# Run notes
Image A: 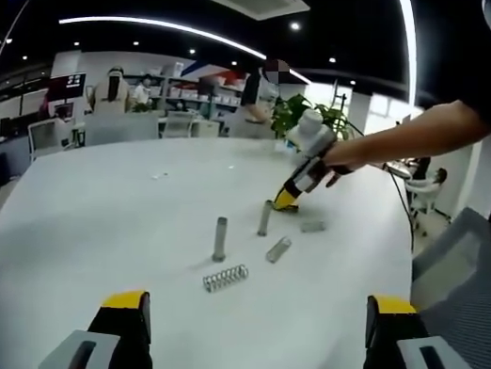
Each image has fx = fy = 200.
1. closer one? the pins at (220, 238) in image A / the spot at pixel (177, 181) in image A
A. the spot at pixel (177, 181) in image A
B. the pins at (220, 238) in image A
B. the pins at (220, 238) in image A
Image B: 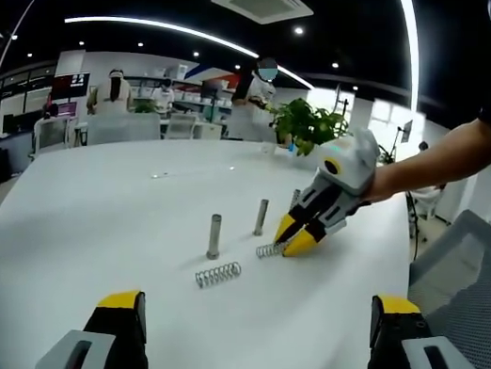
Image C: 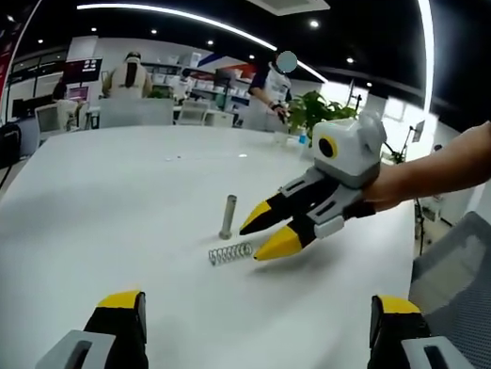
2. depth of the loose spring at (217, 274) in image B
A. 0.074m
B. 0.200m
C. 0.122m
B. 0.200m
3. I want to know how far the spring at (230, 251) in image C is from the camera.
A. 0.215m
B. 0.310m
A. 0.215m
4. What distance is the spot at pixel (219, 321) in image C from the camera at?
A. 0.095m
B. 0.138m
B. 0.138m
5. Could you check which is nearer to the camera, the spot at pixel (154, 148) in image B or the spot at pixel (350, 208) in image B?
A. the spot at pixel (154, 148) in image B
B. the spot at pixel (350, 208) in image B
B. the spot at pixel (350, 208) in image B
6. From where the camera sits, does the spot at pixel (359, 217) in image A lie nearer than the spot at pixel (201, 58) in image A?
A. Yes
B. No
A. Yes
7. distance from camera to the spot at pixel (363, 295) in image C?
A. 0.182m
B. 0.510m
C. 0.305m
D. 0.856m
A. 0.182m
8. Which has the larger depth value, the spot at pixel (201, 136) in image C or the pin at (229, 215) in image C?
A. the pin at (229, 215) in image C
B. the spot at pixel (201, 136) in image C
B. the spot at pixel (201, 136) in image C
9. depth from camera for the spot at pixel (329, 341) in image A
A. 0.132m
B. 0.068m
A. 0.132m
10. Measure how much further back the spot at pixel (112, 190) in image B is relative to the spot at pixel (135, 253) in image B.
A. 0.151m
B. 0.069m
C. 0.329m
A. 0.151m
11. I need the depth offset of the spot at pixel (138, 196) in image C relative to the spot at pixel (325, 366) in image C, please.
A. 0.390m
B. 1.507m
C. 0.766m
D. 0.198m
D. 0.198m
